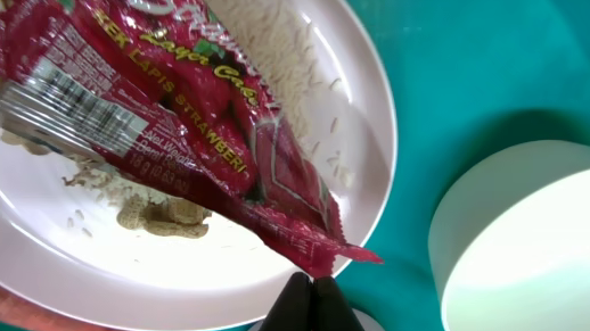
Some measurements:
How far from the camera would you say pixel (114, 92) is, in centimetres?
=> The camera is 10.6 centimetres from pixel (114, 92).
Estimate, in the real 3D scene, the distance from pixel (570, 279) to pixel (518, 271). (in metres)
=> Estimated: 0.025 metres.
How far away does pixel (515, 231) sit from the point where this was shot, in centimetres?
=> It's 20.0 centimetres away.
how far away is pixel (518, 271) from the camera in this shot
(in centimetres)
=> I'd say 20.8 centimetres.
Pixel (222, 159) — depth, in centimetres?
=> Estimated at 11.6 centimetres.
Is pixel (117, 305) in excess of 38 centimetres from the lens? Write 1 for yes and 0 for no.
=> 0
